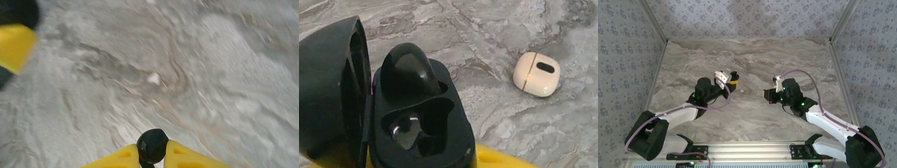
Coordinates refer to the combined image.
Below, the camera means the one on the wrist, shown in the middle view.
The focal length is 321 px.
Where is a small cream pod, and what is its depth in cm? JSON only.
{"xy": [537, 73], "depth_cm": 32.7}
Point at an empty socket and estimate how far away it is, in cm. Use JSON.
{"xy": [411, 131], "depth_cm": 7.1}
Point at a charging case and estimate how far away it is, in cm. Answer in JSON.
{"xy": [420, 160], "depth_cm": 5.7}
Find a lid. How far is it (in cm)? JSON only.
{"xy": [318, 94], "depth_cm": 5.5}
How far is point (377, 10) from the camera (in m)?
0.451
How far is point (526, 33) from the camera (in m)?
0.421
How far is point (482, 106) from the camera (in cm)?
32.2
